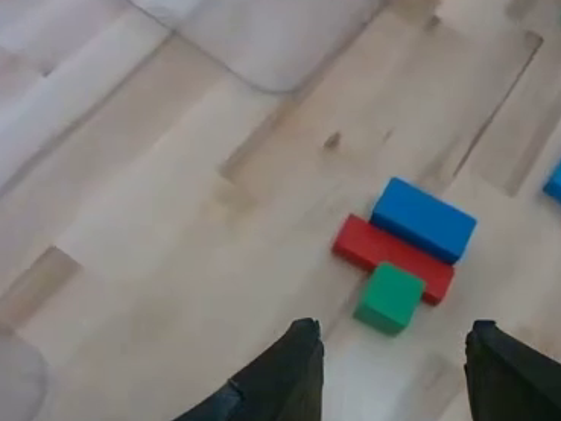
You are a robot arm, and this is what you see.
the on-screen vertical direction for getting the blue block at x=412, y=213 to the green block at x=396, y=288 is down
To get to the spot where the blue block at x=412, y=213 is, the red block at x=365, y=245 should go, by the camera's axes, 2.9 centimetres to the right, 1.9 centimetres up and 0.2 centimetres back.
